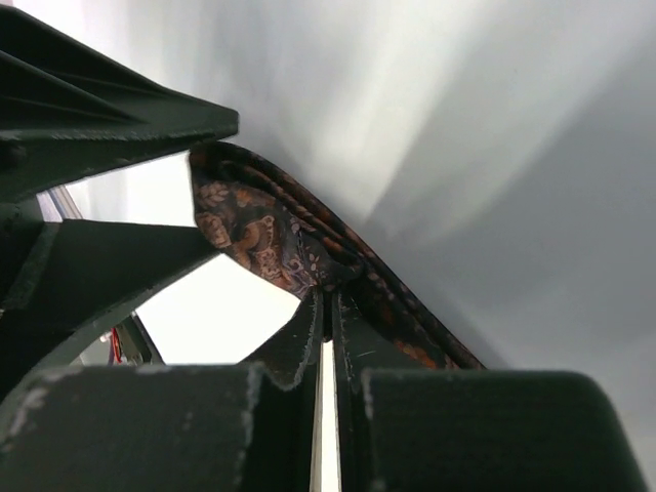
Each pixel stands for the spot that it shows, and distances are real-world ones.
Compute the norm of the vector from the spot at (377, 89) to the spot at (515, 65). Roughly is fine. Answer: 4 cm
Need depth of the spot at (277, 317) from the camera. Roughly is fine. Answer: 20 cm
the depth at the spot at (81, 268)? Roughly is fine. Answer: 18 cm
Report the depth value at the spot at (217, 240). Roughly is fine. Answer: 17 cm
Say which is more distant from the camera: the spot at (480, 46) or the spot at (377, 89). Answer: the spot at (377, 89)
Compute the norm of the vector from the spot at (480, 46) to the spot at (217, 240). Roughly is fine. Answer: 12 cm
